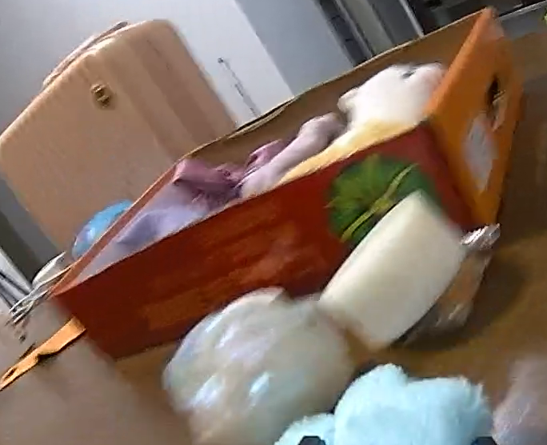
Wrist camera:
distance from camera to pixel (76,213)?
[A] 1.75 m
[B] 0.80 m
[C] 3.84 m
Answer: [B] 0.80 m
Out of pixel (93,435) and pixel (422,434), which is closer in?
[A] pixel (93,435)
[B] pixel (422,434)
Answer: [B] pixel (422,434)
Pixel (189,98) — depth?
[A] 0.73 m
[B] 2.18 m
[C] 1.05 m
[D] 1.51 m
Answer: [A] 0.73 m
